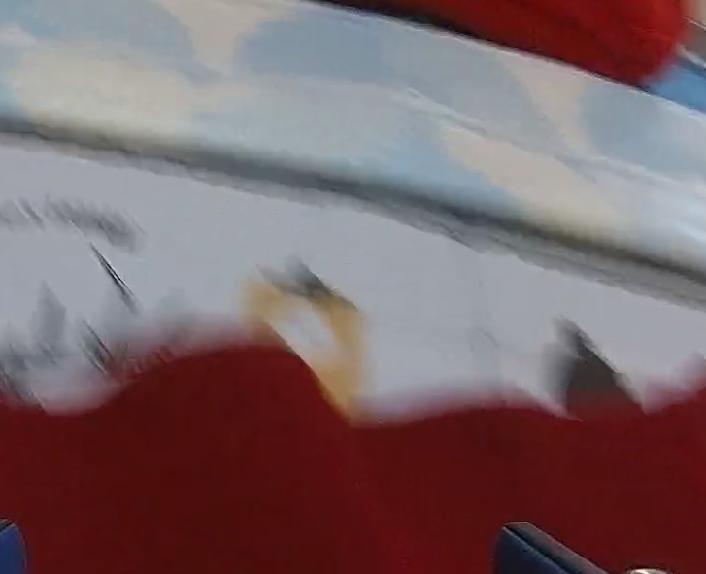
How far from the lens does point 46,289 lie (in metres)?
0.308

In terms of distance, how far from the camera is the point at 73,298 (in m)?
0.309

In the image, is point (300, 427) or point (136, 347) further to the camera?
point (136, 347)

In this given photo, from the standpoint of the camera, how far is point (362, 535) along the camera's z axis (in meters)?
0.233

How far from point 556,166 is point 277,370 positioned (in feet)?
1.155

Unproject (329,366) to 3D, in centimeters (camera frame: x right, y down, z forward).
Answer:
(-1.1, 3.6, 33.0)

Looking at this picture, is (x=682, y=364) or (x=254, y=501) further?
(x=682, y=364)

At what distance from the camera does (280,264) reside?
0.368 m

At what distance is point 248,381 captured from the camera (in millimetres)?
247

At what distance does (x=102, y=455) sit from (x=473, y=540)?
14.4 cm

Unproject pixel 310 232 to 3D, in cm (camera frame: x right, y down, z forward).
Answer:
(-2.3, -3.0, 39.4)

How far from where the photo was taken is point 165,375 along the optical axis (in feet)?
0.814

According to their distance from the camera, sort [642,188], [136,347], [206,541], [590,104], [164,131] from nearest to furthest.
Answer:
[206,541], [136,347], [164,131], [642,188], [590,104]

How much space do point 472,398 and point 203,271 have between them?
14.3 centimetres

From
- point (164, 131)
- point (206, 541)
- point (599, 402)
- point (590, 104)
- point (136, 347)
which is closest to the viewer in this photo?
point (206, 541)

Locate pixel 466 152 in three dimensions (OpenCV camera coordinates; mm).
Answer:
(80, -94, 496)

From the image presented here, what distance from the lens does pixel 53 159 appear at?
37.4 cm

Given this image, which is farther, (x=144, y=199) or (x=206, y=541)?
(x=144, y=199)

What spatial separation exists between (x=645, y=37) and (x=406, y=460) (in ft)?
1.838

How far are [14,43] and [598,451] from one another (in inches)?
17.58

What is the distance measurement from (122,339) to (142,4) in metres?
0.352

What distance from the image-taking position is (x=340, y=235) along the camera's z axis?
40.0 cm

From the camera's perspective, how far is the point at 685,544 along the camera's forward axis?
30.7 cm
